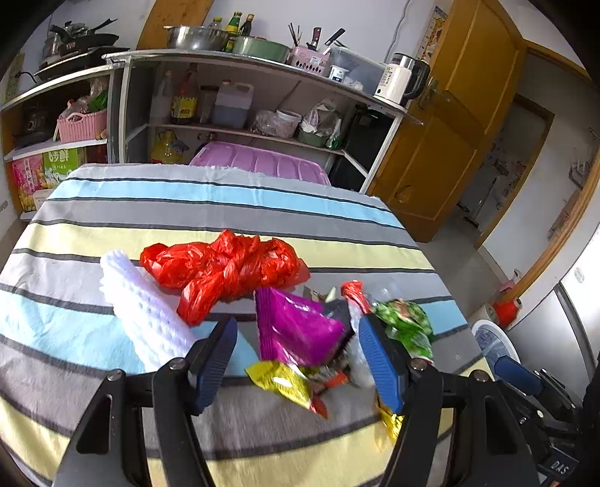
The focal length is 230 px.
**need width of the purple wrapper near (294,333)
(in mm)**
52

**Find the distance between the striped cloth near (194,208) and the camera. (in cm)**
24.6

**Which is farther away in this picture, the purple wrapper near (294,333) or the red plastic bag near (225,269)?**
red plastic bag

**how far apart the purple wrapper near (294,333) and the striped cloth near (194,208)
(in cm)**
19.7

